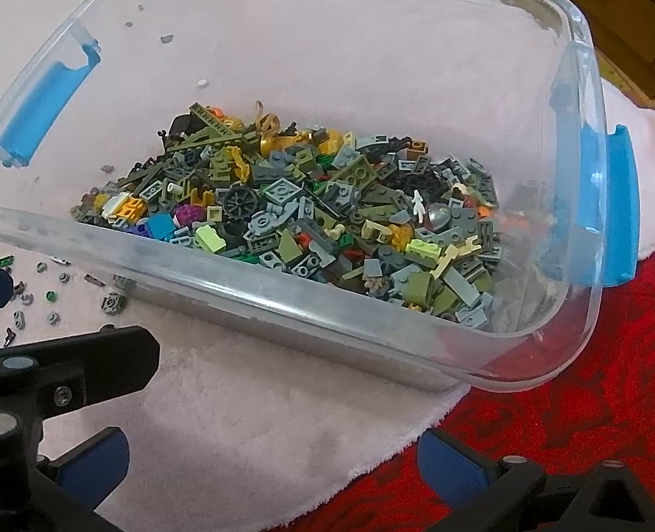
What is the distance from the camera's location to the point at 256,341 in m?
0.229

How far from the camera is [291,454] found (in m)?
0.202

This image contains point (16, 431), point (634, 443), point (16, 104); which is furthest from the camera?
point (16, 104)

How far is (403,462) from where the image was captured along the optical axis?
19.4cm

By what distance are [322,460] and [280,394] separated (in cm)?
3.9

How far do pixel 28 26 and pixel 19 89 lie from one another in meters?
0.450

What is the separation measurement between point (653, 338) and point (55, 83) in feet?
1.203

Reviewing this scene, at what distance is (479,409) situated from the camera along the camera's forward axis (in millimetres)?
195

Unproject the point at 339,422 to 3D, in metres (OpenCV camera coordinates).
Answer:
(0.007, 0.074, 0.206)

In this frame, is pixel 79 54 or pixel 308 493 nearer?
pixel 308 493

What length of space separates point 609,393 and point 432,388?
0.297ft

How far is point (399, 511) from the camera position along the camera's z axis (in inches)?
7.25

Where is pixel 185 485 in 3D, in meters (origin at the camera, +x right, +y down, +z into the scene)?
(-0.071, 0.111, 0.201)

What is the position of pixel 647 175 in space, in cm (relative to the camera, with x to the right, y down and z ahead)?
(20.2, -6.4, 22.7)

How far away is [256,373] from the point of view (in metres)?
0.222

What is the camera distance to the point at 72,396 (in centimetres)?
8.6

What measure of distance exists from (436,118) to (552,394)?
0.166 m

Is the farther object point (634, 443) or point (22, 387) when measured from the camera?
point (634, 443)

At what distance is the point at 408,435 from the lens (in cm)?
20.0

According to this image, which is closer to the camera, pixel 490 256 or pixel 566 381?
pixel 566 381

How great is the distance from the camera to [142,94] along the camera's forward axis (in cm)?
30.6

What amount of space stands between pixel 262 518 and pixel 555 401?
0.151m

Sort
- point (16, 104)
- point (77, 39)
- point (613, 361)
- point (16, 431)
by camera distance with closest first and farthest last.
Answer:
point (16, 431) < point (613, 361) < point (16, 104) < point (77, 39)
